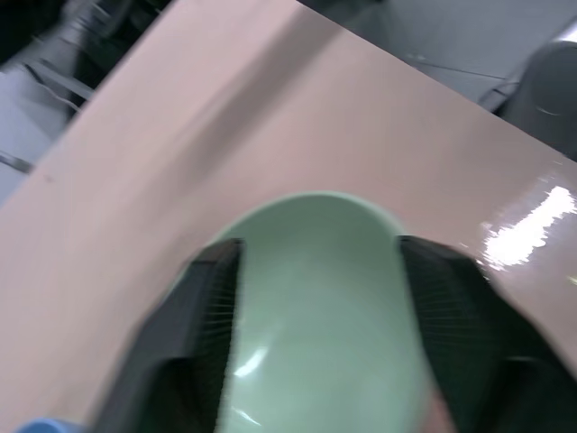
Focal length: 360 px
Prompt: Out of point (119, 164) and point (399, 109), which one is the farther away?
Response: Point (119, 164).

Prompt: Is the distance from the camera to point (489, 216) smaller than the distance from the camera to point (327, 120)?
Response: Yes.

Prompt: Between point (105, 218) and point (389, 82), which is nearer the lens?
Response: Point (389, 82).

Prompt: How far is it from point (399, 109) over to point (114, 278)? Spell it out.
Response: Thirty centimetres.

